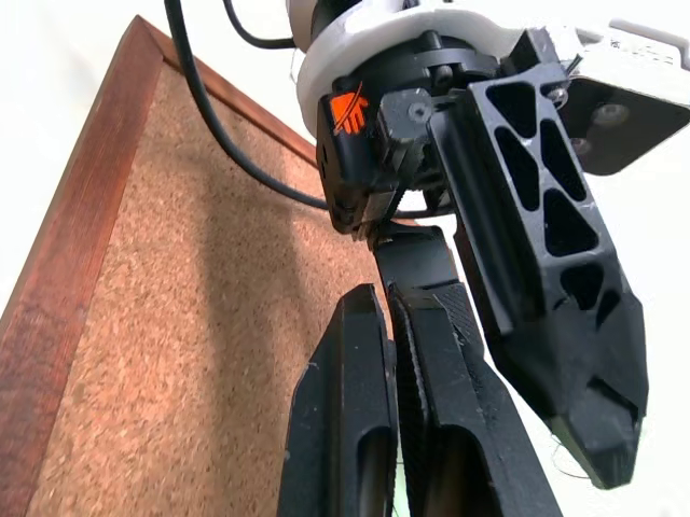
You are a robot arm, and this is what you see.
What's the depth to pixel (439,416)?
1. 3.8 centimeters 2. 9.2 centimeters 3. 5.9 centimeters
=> 3
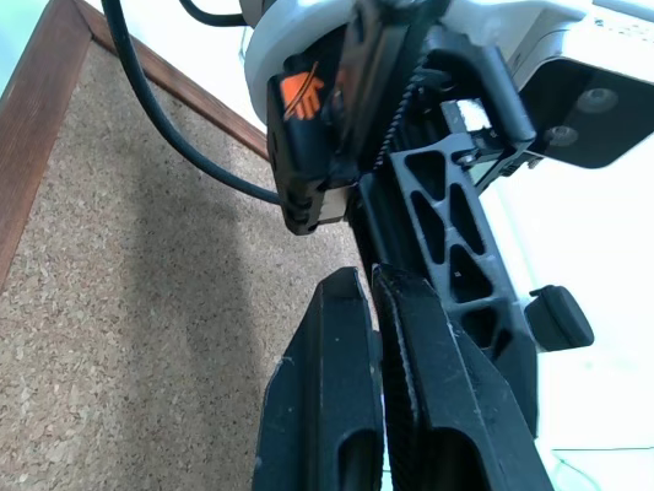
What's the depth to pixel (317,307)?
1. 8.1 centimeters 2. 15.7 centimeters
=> 1
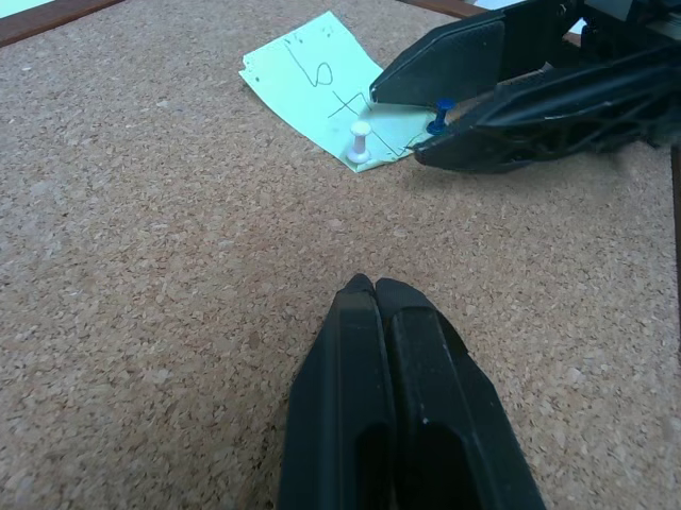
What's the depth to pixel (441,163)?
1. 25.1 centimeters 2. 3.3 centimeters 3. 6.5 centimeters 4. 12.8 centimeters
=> 4
